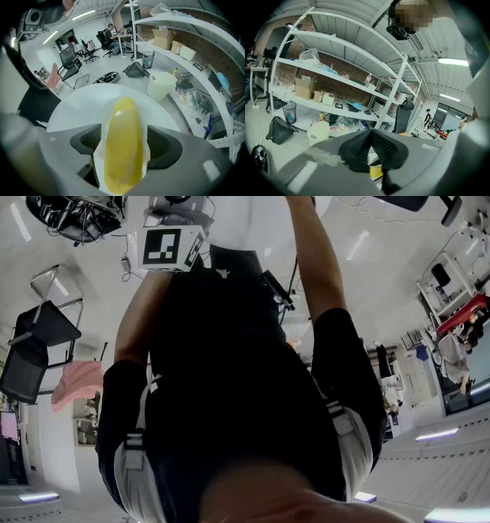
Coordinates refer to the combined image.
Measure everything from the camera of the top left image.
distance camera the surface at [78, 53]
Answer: 240.9cm
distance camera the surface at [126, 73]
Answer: 118.0cm
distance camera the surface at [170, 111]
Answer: 67.9cm
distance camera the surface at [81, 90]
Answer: 18.1cm
